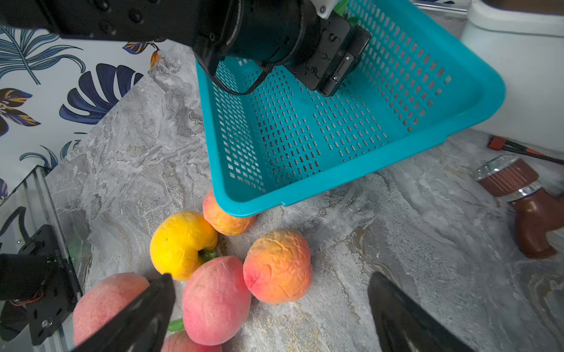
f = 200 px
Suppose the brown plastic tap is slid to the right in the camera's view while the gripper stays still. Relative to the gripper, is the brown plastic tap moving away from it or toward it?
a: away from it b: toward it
a
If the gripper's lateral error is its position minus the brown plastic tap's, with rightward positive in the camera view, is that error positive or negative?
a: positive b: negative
b
